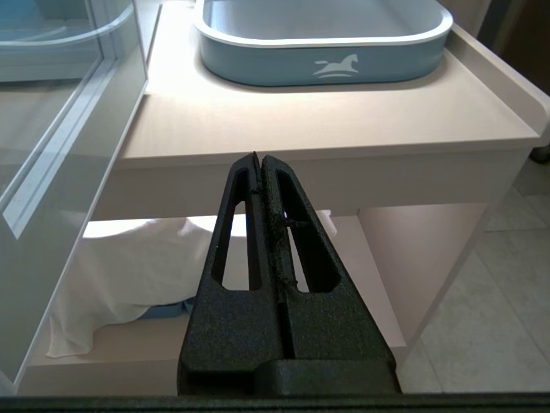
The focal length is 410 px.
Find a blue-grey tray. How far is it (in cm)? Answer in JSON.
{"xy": [325, 58], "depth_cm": 49.3}
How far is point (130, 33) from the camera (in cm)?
44.7
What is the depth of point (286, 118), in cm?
46.4
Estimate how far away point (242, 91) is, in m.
0.51
